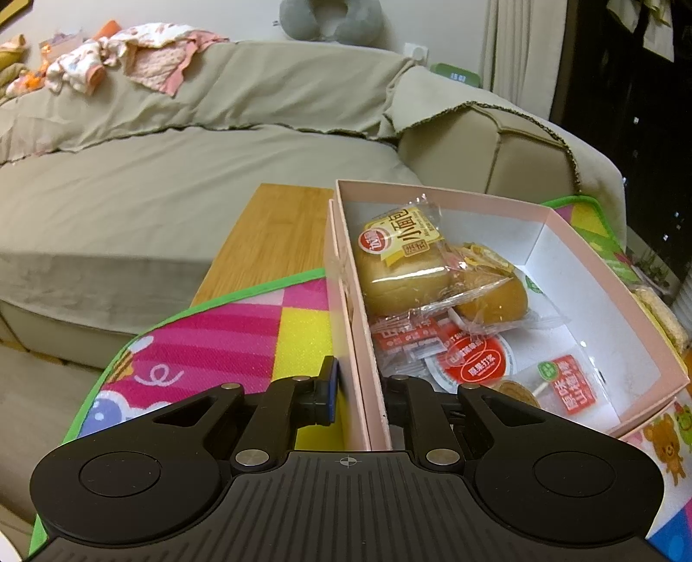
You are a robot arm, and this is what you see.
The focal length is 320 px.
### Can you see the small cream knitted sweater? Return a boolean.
false

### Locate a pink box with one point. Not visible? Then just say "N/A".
(614, 311)

